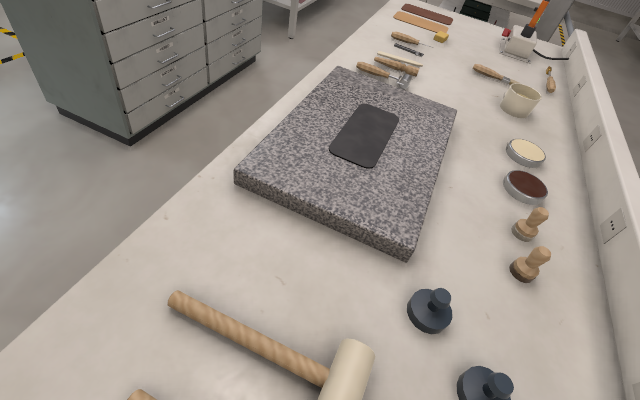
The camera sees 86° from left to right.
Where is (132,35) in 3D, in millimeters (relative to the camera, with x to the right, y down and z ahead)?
(-846, -742, 1566)

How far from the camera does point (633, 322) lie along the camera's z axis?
526mm

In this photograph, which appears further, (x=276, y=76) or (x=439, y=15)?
(x=276, y=76)

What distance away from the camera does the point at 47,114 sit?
1.957 meters

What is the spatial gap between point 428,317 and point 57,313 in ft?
1.619

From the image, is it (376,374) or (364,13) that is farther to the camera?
(364,13)

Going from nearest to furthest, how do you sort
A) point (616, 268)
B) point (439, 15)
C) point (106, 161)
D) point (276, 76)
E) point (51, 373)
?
point (51, 373) < point (616, 268) < point (439, 15) < point (106, 161) < point (276, 76)

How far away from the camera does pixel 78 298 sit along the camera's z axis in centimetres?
45.7

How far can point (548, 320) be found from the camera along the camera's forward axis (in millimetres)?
554

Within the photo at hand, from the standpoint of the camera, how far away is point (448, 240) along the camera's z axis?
634 mm

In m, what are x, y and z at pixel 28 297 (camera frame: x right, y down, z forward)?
(-1.079, 0.361, 1.284)

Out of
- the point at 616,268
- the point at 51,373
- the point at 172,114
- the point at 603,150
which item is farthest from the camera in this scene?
the point at 172,114

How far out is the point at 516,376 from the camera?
1.588 ft

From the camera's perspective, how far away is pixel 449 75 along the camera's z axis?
110.9 centimetres

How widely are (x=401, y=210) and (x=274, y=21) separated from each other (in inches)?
129.81

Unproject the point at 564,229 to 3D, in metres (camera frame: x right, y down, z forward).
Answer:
(0.498, 0.060, 0.706)

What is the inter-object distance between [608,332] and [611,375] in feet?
0.248

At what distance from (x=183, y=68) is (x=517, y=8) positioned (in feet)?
6.424

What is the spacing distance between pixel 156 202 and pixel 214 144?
1.684 ft

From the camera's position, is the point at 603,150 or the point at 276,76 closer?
the point at 603,150

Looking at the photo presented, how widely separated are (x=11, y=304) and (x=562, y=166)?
1.826 m

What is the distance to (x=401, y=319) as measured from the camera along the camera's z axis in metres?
0.513

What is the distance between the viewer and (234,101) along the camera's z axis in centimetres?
234.3
